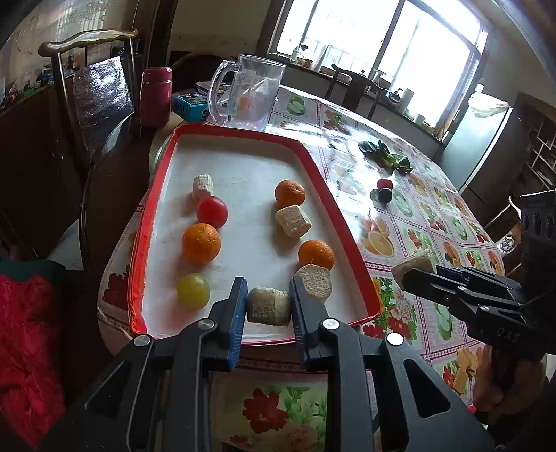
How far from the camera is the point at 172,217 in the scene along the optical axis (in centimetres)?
20.6

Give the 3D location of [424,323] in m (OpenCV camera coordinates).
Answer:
(0.202, 0.122, 0.201)

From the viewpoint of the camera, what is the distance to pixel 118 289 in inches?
5.93

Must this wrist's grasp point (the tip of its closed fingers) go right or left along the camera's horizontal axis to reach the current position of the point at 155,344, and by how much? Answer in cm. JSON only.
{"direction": "left", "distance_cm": 4.4}

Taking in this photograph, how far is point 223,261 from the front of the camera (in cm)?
19.0

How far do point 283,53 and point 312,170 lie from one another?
5.462ft

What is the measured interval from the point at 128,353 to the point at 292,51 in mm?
1897

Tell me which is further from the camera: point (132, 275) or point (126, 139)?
point (126, 139)

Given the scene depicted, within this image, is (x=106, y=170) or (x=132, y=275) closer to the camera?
(x=132, y=275)

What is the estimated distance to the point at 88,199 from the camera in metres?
0.22

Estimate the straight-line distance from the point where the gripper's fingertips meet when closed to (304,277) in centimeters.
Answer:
5.0

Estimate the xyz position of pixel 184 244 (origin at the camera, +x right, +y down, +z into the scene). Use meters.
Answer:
(-0.068, 0.013, 0.167)

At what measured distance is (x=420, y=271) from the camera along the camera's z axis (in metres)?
0.12

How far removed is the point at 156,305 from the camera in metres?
0.14

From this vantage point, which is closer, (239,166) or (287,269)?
(287,269)

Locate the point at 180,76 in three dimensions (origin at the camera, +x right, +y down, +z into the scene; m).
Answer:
(-0.728, -1.263, 1.345)

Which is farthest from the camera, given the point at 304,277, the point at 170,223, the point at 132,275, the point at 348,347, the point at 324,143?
the point at 324,143

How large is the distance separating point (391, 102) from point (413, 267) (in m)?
1.86

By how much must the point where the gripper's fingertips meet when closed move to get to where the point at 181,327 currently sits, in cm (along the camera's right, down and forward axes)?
(-6.5, 4.0, 1.1)

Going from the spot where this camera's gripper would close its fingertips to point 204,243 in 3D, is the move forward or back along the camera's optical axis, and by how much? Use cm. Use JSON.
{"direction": "forward", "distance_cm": 3.6}

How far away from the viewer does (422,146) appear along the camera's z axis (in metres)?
1.47

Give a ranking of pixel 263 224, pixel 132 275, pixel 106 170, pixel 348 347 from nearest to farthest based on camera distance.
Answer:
pixel 348 347 < pixel 132 275 < pixel 263 224 < pixel 106 170

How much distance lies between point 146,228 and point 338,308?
19.1 cm

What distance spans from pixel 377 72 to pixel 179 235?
1.91m

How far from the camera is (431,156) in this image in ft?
4.93

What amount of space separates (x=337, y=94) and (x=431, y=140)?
100.2 cm

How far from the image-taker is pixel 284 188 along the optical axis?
242 mm
